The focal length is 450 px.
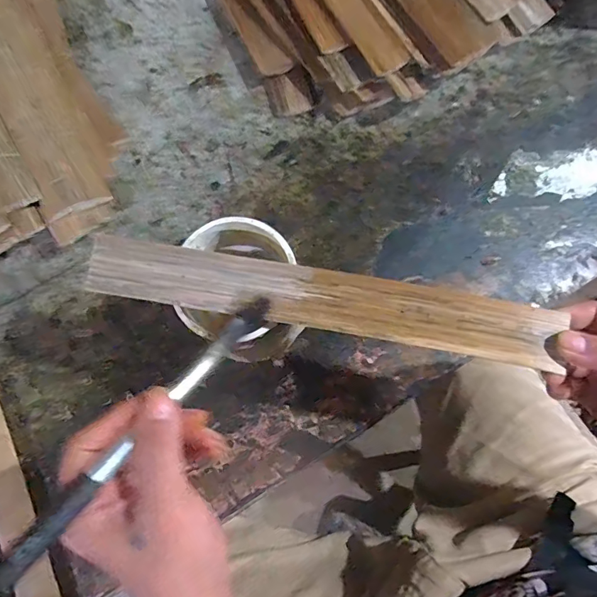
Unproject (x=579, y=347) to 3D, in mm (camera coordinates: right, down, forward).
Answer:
(189, 33, 293)

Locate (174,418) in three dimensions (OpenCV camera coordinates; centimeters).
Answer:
(-7.0, 6.8, 25.6)

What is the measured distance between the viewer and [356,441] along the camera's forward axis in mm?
903

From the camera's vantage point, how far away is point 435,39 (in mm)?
457

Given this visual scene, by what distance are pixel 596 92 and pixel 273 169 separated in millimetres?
367

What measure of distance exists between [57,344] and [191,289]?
205 mm

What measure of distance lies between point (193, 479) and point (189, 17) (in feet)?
1.680

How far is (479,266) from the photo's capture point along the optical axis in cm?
45.3

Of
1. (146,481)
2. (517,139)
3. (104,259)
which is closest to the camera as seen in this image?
(146,481)

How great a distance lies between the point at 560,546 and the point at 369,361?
0.231 meters

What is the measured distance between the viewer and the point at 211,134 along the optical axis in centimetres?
50.6

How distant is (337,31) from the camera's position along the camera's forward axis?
475 mm

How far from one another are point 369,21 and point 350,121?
0.096 metres

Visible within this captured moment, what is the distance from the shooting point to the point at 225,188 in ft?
1.603

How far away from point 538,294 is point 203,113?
405 millimetres

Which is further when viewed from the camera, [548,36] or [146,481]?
[548,36]

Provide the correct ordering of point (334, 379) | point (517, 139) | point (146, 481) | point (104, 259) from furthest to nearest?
1. point (517, 139)
2. point (334, 379)
3. point (104, 259)
4. point (146, 481)

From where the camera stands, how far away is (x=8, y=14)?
510mm

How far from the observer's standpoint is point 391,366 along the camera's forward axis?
428 mm

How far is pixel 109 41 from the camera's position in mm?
538

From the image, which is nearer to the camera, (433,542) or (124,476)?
(124,476)

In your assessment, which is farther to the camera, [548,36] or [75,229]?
[548,36]

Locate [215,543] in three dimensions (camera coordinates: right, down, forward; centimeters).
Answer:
(-4.7, 14.0, 25.2)
